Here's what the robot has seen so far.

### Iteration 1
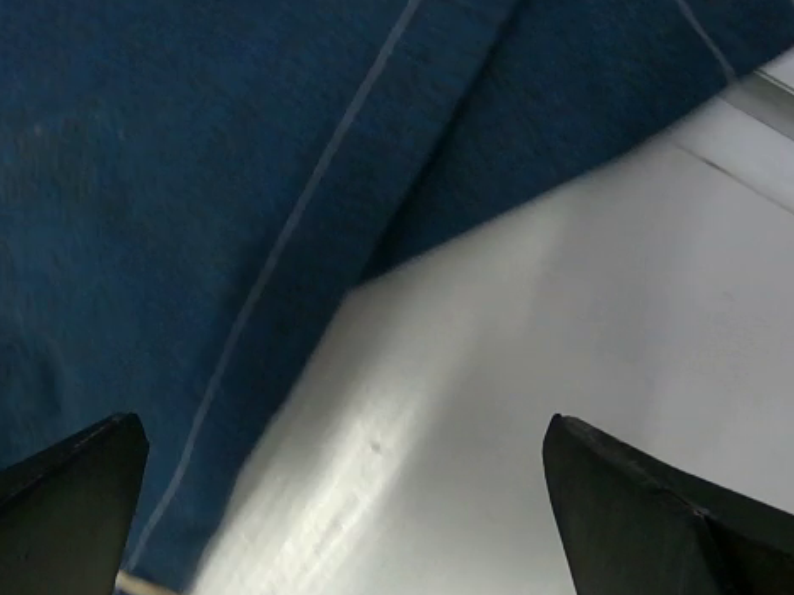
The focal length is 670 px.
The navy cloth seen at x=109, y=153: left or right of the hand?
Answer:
left

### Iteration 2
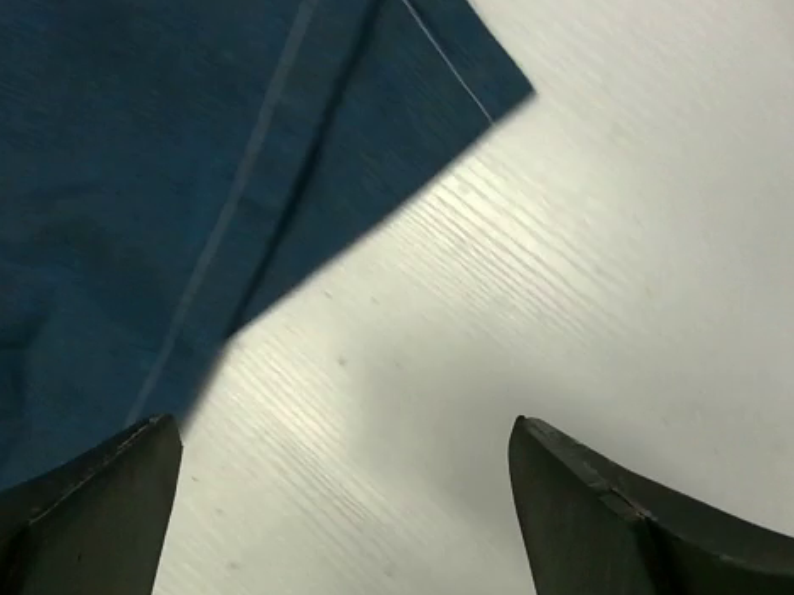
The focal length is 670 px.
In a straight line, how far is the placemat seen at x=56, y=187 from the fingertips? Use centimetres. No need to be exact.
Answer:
18

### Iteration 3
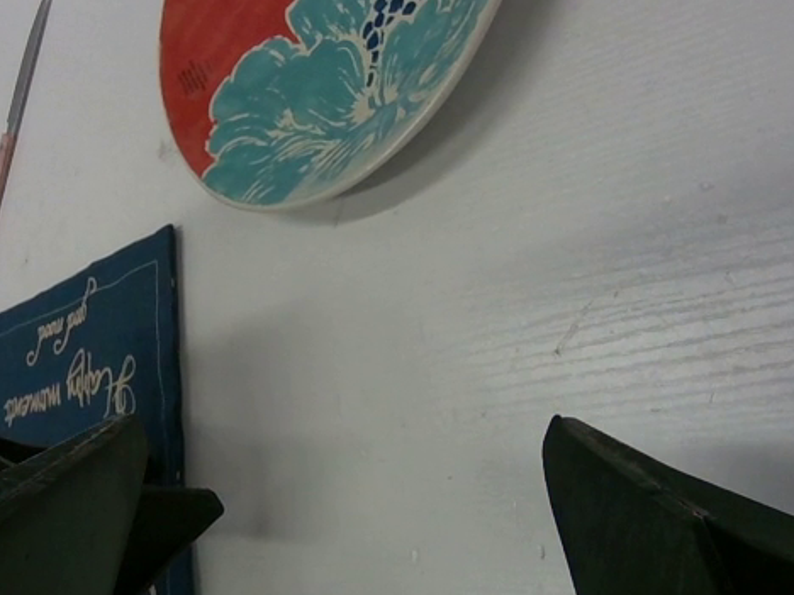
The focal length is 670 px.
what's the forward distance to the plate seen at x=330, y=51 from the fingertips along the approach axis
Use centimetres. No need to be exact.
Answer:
21
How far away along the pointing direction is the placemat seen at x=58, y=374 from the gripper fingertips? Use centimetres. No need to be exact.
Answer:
20

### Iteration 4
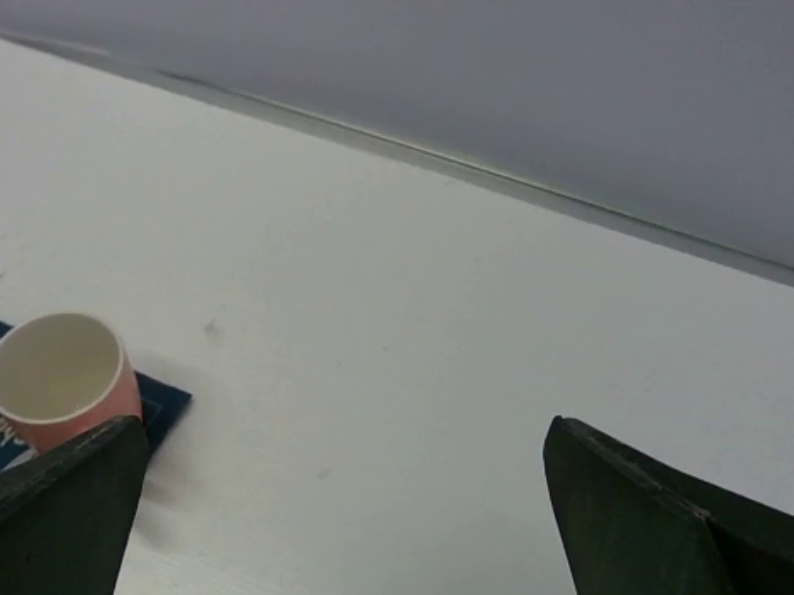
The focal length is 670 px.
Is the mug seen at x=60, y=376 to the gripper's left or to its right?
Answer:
left
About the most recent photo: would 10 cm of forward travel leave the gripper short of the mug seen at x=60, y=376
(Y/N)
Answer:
Y
